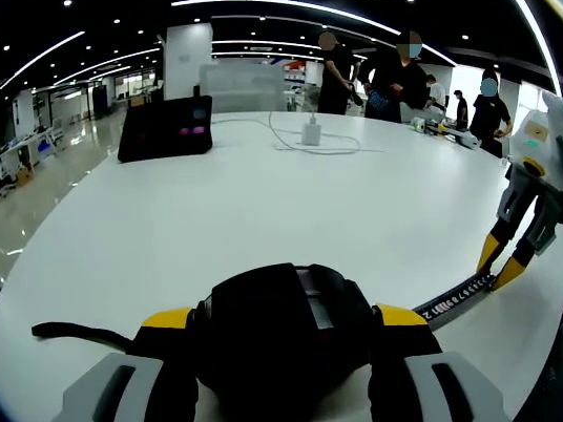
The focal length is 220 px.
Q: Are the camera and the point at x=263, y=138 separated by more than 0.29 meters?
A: yes
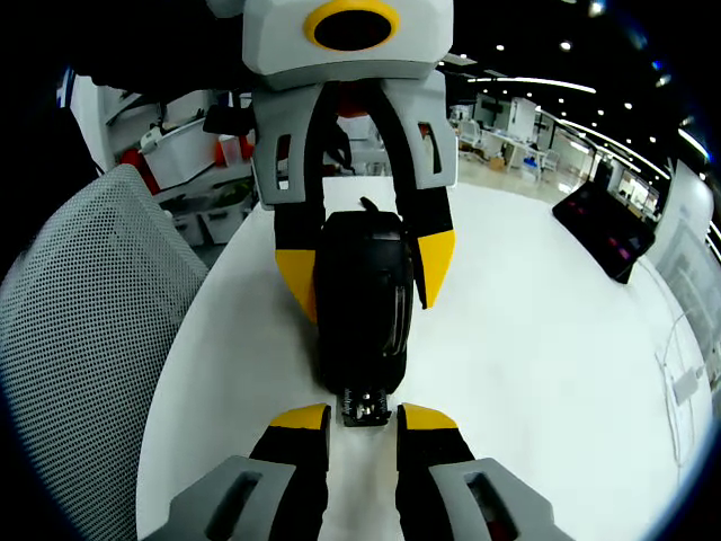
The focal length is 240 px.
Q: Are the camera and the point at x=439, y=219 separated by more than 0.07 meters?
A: yes
